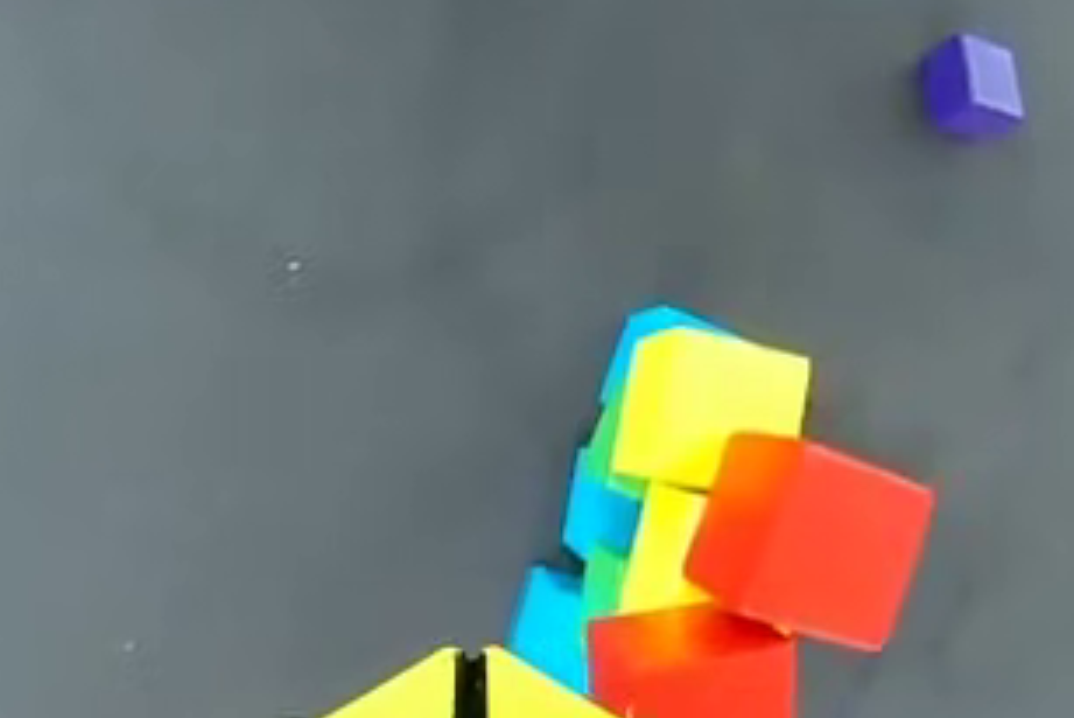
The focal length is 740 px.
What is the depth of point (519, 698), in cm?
9.6
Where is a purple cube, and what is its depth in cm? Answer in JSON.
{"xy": [970, 78], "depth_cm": 21.8}
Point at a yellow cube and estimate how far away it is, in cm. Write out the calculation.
Pixel: (697, 387)
Edge pixels: (696, 487), (726, 336)
Size in the image = sqrt((726 - 696)**2 + (487 - 336)**2) = 154 px
True size ~ 3.0 cm
Depth = focal length * true size / size in the image = 740 * 3.0 / 154 = 14.4 cm
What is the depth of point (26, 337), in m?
0.205
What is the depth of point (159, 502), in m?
0.209
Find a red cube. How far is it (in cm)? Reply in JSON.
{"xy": [806, 544], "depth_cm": 11.0}
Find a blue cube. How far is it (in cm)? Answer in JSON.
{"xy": [550, 614], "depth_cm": 20.3}
